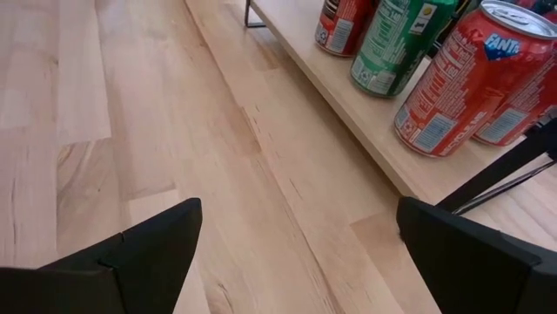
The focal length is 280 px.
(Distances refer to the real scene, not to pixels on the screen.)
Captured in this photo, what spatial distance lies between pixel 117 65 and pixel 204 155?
17.9cm

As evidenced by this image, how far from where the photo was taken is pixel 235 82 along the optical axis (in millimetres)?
367

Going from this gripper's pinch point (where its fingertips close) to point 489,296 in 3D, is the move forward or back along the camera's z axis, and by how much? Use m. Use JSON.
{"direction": "back", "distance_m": 0.043}

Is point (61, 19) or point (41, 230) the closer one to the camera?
point (41, 230)

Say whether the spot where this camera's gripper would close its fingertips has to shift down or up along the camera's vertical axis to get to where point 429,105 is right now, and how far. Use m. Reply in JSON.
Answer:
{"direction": "up", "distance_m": 0.064}

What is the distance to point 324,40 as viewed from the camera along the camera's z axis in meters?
0.352

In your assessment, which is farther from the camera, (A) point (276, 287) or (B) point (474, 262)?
(A) point (276, 287)

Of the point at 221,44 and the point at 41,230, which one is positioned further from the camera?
the point at 221,44

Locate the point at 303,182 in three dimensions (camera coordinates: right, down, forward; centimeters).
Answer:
(2.6, 2.4, 28.3)

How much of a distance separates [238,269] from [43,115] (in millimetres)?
247

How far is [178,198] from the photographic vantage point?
0.248 metres

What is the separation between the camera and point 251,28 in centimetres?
46.5

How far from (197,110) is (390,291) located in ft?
0.862

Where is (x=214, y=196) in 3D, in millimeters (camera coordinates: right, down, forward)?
(-57, 34, 255)

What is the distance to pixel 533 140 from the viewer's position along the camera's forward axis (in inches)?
5.94

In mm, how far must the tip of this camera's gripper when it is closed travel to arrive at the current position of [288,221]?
149

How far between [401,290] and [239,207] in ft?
0.502

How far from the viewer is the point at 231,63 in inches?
15.43

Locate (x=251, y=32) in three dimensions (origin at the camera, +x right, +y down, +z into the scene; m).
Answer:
(-0.041, -0.205, 0.457)

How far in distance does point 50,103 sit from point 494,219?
48.4 centimetres

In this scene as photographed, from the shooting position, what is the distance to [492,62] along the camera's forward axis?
192 millimetres

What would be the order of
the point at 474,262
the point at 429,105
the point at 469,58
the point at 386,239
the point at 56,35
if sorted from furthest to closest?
the point at 56,35 > the point at 386,239 > the point at 429,105 > the point at 469,58 > the point at 474,262

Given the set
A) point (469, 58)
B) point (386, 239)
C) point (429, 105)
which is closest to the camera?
point (469, 58)

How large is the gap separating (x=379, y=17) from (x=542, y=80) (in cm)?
14.8

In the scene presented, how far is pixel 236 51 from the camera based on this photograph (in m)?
0.413

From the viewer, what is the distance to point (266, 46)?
0.437 m

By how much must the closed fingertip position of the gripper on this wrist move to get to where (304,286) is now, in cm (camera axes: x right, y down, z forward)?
(1.1, 8.1, 11.0)
